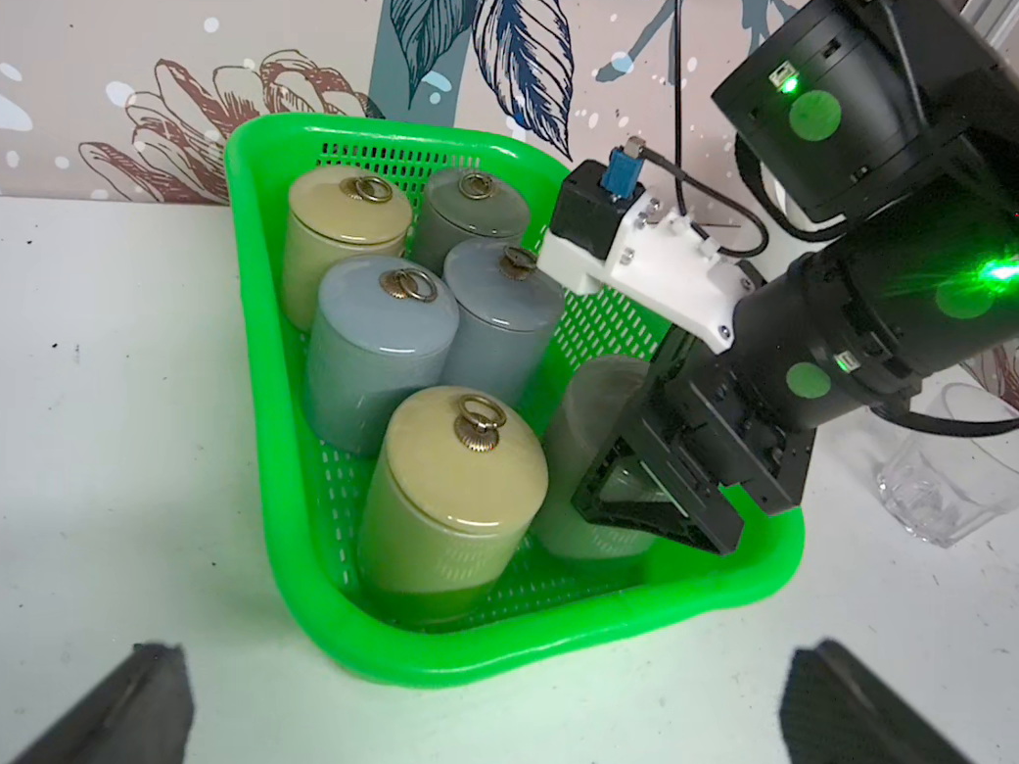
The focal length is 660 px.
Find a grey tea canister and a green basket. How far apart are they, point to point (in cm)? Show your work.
Grey tea canister: at (388, 309), depth ≈ 35.7 cm
Green basket: at (610, 610), depth ≈ 26.0 cm
Offset in the image plane ≈ 15.0 cm
Depth offset = 35.7 - 26.0 = 9.7 cm
Straight-line distance = sqrt(offset in the image plane^2 + depth offset^2) = sqrt(15.0^2 + 9.7^2) = 17.9 cm
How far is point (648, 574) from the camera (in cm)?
38.8
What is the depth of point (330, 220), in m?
0.40
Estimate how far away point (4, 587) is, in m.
0.29
